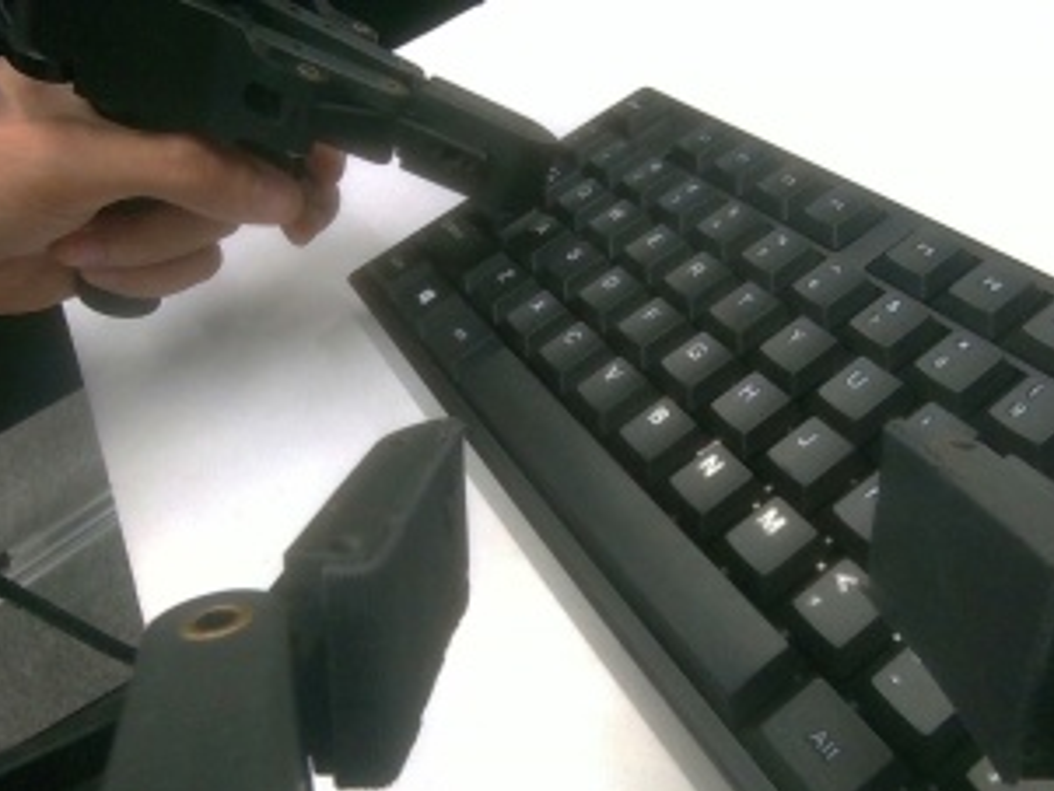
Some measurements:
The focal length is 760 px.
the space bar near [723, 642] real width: 1.7 cm
